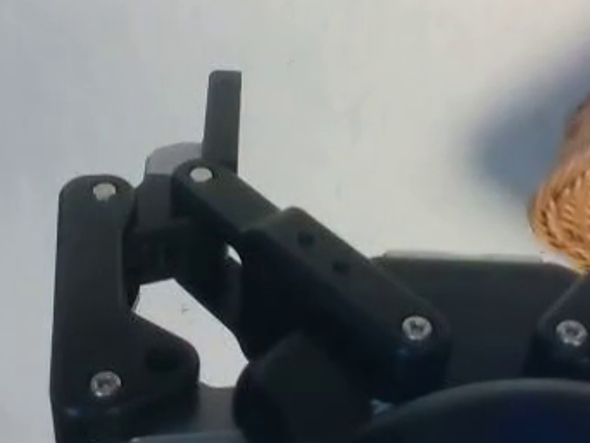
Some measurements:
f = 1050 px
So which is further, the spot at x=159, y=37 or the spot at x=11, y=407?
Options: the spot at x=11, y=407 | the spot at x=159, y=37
the spot at x=11, y=407

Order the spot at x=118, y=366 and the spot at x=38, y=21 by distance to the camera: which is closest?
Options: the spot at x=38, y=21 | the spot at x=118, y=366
the spot at x=118, y=366

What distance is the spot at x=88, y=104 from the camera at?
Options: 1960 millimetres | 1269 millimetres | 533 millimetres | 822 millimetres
533 millimetres

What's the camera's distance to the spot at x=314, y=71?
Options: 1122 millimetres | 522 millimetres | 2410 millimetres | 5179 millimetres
522 millimetres

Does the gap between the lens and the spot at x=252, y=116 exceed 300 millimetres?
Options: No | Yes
Yes

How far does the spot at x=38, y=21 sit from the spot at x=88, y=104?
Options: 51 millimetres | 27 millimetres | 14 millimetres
51 millimetres

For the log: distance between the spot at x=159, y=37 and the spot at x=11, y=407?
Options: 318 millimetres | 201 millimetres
318 millimetres

